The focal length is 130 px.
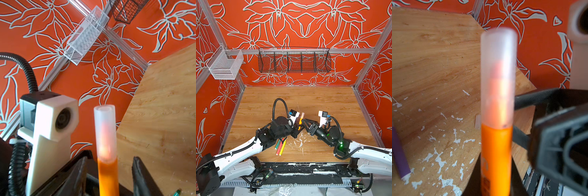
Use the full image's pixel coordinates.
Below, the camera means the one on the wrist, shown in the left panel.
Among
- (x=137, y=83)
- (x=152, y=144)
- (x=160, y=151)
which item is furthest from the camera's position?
(x=137, y=83)

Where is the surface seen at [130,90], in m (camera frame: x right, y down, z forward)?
(0.203, -0.044, 0.806)

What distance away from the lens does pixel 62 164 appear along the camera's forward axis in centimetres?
14.9

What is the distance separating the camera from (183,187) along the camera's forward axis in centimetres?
27.9

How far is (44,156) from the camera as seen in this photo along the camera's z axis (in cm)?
12.6

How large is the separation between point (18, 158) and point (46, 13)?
76.0 centimetres

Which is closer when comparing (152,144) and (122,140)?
(152,144)

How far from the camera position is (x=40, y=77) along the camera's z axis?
66.0cm

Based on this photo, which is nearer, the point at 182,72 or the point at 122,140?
the point at 182,72

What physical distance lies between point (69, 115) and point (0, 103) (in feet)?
2.022

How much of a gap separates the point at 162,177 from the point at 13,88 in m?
0.654

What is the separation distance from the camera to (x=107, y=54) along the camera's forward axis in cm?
78.3

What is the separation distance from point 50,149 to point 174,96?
0.454 m

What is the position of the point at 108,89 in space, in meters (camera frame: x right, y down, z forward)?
(0.063, -0.048, 0.761)

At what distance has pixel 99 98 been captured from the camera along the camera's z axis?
29.12 inches

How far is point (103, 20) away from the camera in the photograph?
0.653 m

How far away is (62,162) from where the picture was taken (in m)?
0.147
